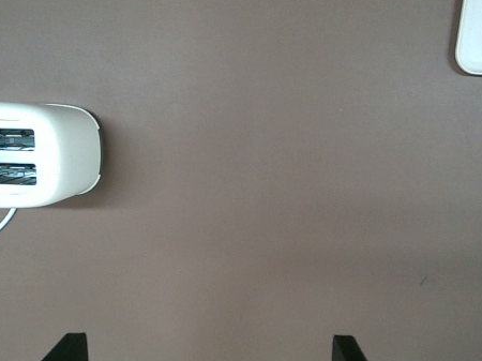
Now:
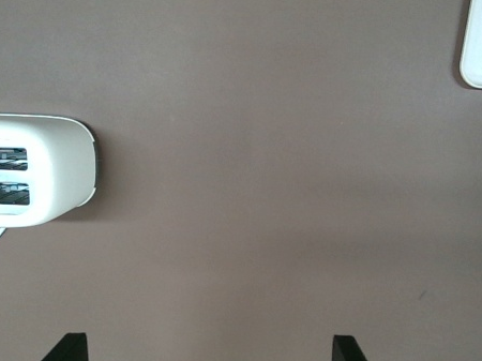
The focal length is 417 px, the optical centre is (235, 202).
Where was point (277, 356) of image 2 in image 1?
[280, 343]
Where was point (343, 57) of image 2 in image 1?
[341, 45]
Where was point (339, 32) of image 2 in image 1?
[336, 21]
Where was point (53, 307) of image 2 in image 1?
[57, 295]
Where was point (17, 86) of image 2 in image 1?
[25, 76]
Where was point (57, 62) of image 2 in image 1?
[63, 53]
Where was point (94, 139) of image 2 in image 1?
[99, 127]
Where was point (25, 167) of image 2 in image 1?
[32, 149]
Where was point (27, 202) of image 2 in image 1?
[34, 183]
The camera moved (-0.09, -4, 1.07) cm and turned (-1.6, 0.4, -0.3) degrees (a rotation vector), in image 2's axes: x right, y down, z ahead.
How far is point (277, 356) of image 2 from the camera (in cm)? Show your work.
In image 1: (280, 343)
Lens distortion: small
Corrected for the turn = (280, 343) rotated by (1.6, -0.4, 0.3) degrees = (276, 330)
Shift in y = 330 - 356 = -26 px
Pixels from centre = 330 - 202 = 128 px
Depth = (focal length × move down - pixels from centre × move ahead) / shift = (417 × (-4) - 128 × 1.07) / (-26) = (-1668 - 136.96) / (-26) = -1804.96 / (-26) = 69.4 cm
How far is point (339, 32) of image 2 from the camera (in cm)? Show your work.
In image 1: (336, 21)
Lens distortion: small
Corrected for the turn = (336, 21) rotated by (1.6, -0.4, 0.3) degrees = (335, 8)
Shift in y = 8 - 32 = -24 px
Pixels from centre = 8 - 202 = -194 px
Depth = (focal length × move down - pixels from centre × move ahead) / shift = (417 × (-4) - (-194) × 1.07) / (-24) = (-1668 - (-207.58)) / (-24) = -1460.42 / (-24) = 60.9 cm
